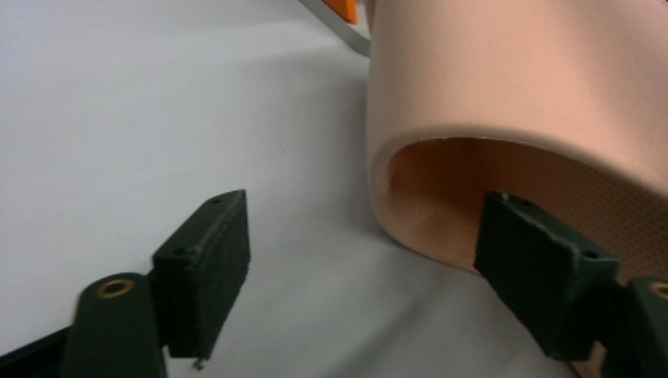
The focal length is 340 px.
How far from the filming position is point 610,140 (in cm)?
7.7

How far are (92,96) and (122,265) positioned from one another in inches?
3.61

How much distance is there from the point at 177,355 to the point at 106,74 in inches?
6.26

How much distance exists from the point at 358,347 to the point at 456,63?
0.304 feet

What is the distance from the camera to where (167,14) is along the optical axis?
0.703 feet

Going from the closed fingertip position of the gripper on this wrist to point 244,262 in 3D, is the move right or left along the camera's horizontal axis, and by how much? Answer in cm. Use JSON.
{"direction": "left", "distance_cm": 3.4}

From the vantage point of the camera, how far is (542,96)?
0.08 metres

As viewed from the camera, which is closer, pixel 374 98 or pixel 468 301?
pixel 374 98

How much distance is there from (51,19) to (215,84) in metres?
0.10

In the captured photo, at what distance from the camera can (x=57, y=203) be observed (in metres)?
0.12

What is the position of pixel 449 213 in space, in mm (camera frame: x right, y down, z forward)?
(51, 11, 151)

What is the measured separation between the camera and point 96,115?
0.15 m

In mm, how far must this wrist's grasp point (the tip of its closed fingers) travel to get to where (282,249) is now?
38

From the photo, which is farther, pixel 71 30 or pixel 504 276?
pixel 71 30

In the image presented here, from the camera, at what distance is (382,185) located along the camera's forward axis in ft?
0.35

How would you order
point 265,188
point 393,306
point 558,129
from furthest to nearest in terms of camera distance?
point 265,188
point 393,306
point 558,129

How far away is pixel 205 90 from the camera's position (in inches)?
7.02

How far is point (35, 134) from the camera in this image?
14.0 centimetres

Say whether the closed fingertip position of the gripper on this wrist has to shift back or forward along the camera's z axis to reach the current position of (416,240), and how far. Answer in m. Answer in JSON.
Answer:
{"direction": "forward", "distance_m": 0.023}

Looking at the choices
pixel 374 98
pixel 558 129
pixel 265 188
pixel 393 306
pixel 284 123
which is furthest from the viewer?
pixel 284 123

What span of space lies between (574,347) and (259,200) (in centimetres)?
11.3

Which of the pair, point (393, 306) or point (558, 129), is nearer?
point (558, 129)

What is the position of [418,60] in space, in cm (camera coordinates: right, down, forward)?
(2.3, -3.5, 9.2)

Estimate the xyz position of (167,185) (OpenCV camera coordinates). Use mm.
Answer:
(-67, -2, 138)

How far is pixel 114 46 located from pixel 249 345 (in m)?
0.18

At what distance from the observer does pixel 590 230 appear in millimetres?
110

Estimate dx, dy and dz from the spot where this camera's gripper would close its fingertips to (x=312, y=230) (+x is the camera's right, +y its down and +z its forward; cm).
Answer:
(-1.8, 0.9, 2.6)
